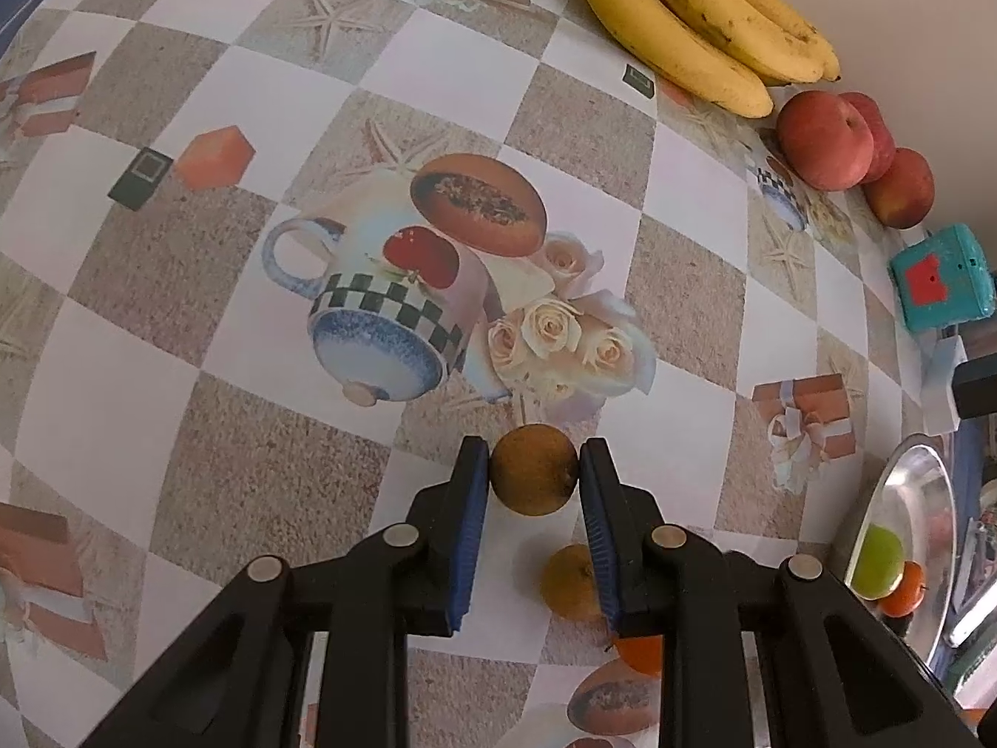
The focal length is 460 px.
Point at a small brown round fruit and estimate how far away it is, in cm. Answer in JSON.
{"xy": [535, 462], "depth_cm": 11.8}
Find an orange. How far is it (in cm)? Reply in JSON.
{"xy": [641, 655], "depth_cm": 11.7}
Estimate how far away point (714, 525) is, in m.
0.167
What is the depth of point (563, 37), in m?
0.209
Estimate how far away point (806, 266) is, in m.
0.237
